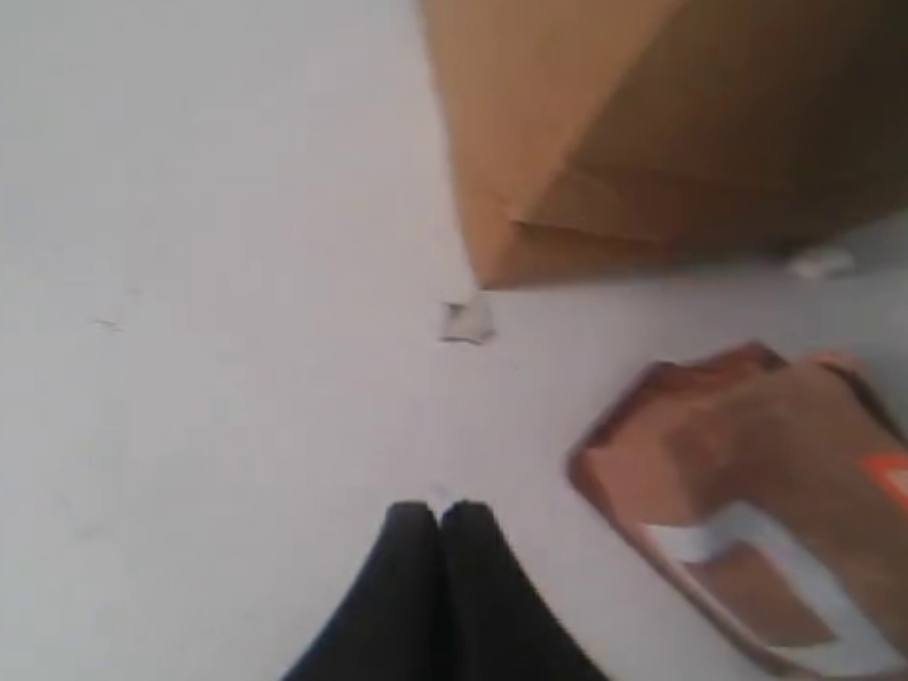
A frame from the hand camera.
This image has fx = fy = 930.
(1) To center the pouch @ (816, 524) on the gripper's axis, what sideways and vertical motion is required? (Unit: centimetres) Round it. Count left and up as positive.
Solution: (-10, -6)
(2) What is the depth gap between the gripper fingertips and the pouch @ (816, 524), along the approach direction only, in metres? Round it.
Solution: 0.10
